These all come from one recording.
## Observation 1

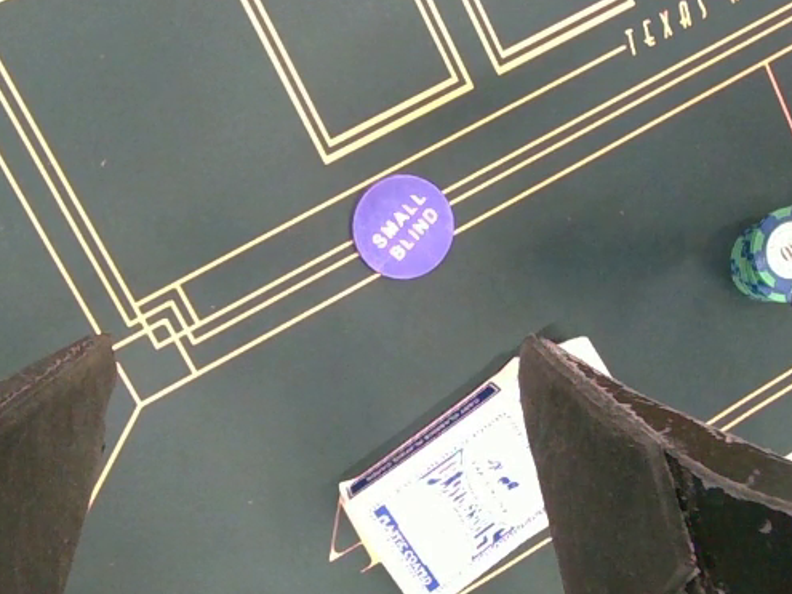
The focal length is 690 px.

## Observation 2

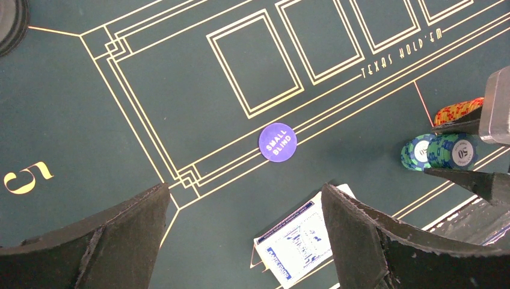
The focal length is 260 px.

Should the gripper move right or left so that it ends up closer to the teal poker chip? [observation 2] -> Right
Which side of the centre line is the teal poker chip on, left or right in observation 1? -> Right
